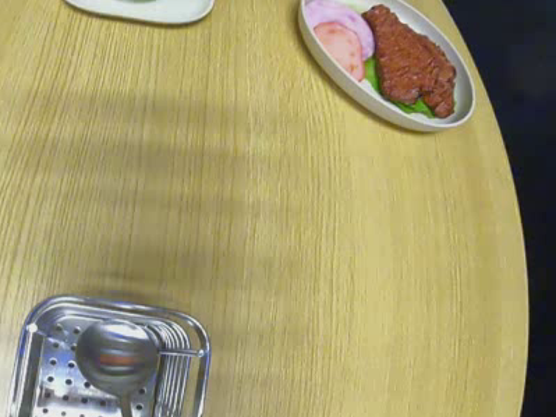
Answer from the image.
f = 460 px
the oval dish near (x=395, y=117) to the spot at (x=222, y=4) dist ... 196 mm.
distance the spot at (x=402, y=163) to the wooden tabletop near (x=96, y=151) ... 256 mm.
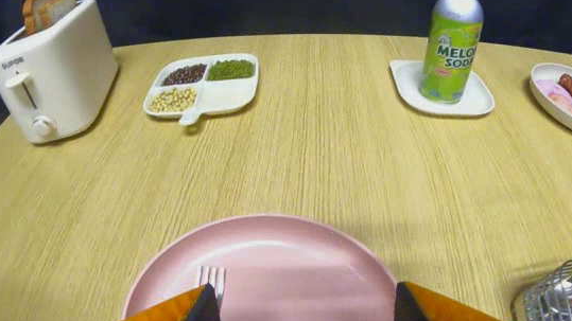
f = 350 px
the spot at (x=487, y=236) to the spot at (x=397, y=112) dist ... 218 mm.
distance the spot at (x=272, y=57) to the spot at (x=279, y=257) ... 407 mm.
